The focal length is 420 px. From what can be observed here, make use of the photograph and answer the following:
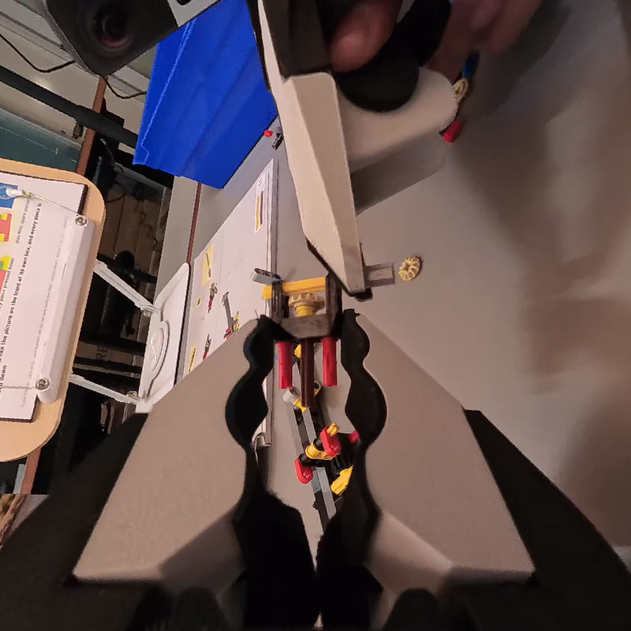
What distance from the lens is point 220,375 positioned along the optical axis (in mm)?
105

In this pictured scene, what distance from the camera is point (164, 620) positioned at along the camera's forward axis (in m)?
0.057

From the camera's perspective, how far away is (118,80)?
4.653m

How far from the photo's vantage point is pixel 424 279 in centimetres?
21.7

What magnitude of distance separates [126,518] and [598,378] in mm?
144

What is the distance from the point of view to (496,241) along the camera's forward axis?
7.47 inches

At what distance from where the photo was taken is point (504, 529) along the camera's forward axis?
6.6cm

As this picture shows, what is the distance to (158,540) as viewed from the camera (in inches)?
2.48

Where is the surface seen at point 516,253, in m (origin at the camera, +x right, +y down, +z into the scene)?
(0.082, -0.024, 0.179)

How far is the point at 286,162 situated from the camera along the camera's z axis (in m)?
0.406

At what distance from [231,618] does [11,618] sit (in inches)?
2.89

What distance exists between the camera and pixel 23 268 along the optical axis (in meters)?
0.472

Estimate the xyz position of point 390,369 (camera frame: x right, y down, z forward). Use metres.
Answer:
(0.019, 0.015, 0.108)

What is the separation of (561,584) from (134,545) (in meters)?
0.065

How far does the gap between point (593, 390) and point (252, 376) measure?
11.3 centimetres

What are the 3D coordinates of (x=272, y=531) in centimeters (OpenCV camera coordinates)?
(-1.6, 8.2, 14.9)

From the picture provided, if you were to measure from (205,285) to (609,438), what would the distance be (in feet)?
1.429
